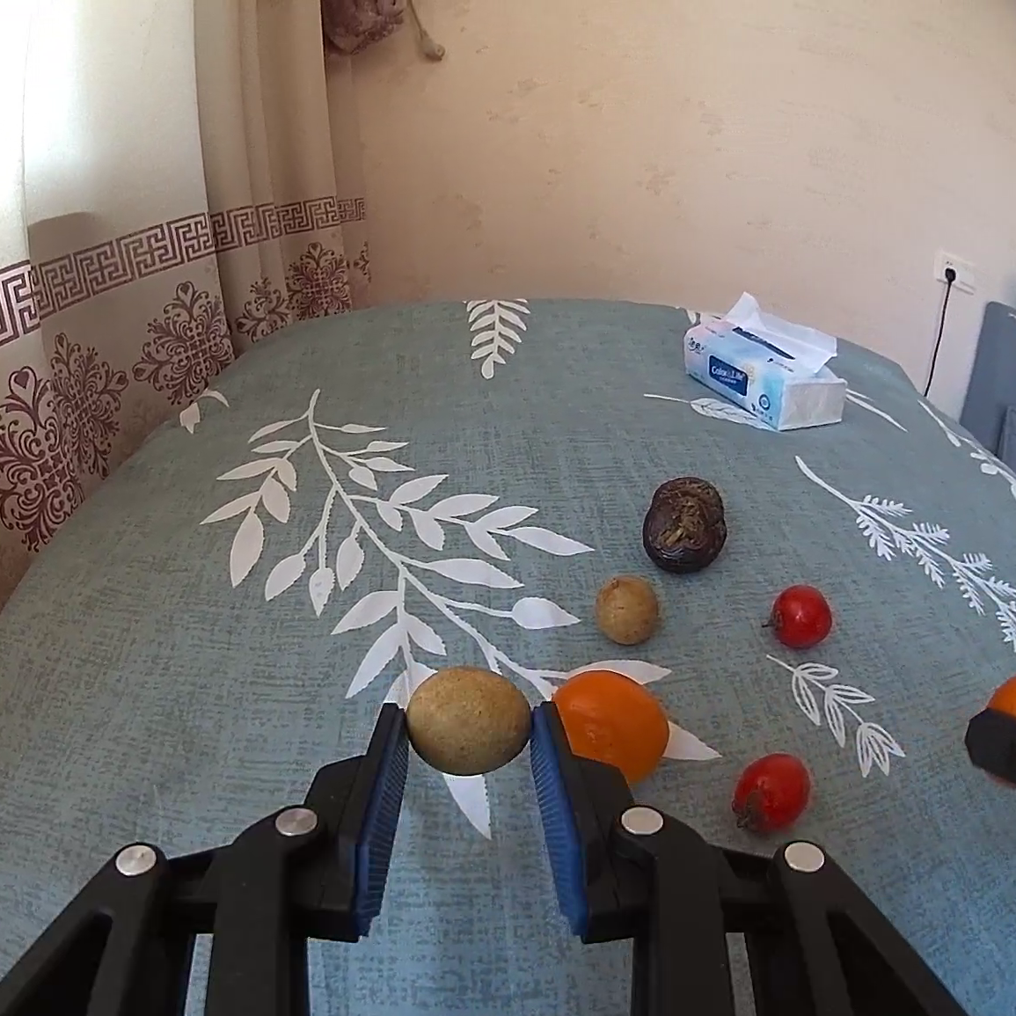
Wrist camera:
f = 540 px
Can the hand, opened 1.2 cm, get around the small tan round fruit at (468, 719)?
no
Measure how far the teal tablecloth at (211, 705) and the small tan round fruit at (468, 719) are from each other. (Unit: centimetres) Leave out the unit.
13.5
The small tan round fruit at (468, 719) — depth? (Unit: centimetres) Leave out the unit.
11.3
